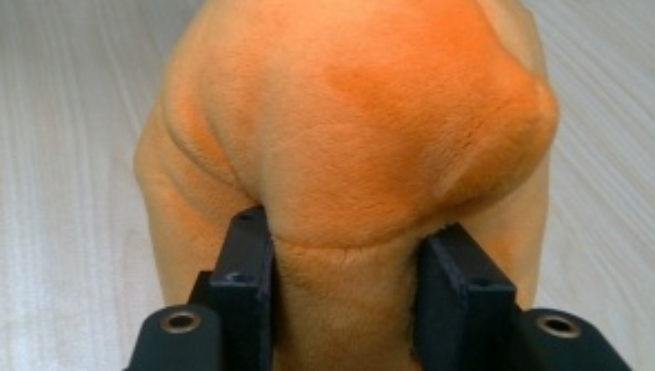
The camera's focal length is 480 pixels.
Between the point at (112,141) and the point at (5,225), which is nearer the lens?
Going with the point at (5,225).

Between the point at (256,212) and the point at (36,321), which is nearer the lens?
Going with the point at (256,212).

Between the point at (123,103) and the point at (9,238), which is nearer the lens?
Going with the point at (9,238).

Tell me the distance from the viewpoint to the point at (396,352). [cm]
9.1 cm or so.

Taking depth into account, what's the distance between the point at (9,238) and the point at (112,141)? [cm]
About 6.3 cm, straight-line.

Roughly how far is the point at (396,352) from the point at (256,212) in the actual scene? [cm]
roughly 3.8 cm

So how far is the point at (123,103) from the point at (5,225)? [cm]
Around 8.2 cm.

